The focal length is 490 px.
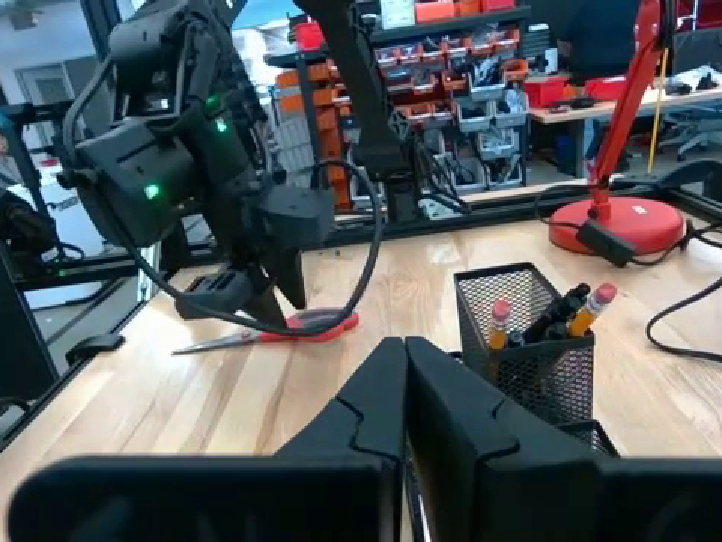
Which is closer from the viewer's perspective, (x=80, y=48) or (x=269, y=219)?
(x=269, y=219)

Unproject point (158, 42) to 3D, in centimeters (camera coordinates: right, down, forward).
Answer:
(-13.7, -15.5, 32.6)

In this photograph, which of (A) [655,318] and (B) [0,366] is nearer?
(A) [655,318]

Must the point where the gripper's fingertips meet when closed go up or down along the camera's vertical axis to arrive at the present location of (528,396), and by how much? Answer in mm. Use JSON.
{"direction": "down", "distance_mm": 49}

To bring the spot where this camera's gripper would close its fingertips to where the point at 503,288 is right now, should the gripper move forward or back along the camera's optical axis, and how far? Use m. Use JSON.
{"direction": "forward", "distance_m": 0.227}

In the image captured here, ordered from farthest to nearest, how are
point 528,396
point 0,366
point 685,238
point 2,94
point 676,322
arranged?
1. point 2,94
2. point 0,366
3. point 685,238
4. point 676,322
5. point 528,396

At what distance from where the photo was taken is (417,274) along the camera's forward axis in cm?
60.6

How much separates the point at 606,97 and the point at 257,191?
2436mm

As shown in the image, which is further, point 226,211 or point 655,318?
point 655,318

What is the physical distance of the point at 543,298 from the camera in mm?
324

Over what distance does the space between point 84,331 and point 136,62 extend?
2620 mm

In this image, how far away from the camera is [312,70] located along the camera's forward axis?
2.540 metres

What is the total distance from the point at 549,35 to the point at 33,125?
3.263 m

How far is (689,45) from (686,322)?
130.43 inches

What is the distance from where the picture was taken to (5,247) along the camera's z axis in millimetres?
751

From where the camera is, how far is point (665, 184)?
0.702 meters

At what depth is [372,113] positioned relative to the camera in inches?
24.55

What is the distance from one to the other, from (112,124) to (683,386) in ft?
1.506

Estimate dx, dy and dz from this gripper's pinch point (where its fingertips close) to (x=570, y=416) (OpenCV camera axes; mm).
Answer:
(105, 60, 155)

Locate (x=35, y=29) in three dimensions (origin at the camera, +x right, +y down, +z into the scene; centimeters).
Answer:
(-269.2, -199.7, 394.9)

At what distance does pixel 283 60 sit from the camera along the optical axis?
2.664m

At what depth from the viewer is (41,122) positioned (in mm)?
2775

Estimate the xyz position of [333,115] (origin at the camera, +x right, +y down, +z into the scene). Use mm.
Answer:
(-147, -828, 2586)

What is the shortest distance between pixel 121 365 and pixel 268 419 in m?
0.213

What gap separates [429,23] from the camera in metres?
2.188

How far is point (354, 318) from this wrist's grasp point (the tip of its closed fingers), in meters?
0.406

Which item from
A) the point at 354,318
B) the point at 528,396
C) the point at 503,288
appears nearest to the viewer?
the point at 528,396
